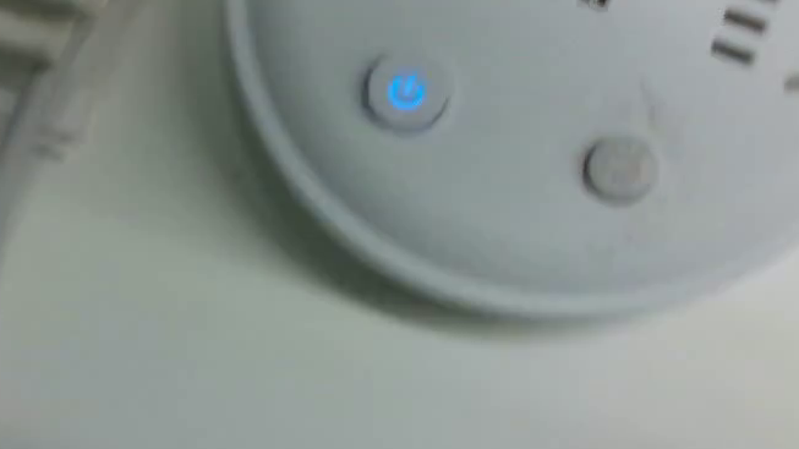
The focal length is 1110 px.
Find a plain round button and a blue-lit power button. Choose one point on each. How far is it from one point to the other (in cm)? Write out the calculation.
Plain round button: pixel (624, 165), depth ≈ 20.9 cm
Blue-lit power button: pixel (408, 80), depth ≈ 21.3 cm
Difference in the image plane ≈ 4.4 cm
Depth difference = 21.3 - 20.9 = 0.4 cm
Straight-line distance = sqrt(difference in the image plane^2 + depth difference^2) = sqrt(4.4^2 + 0.4^2) = 4.4 cm
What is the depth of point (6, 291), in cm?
25.2
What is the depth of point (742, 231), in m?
0.211
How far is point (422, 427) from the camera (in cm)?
24.1
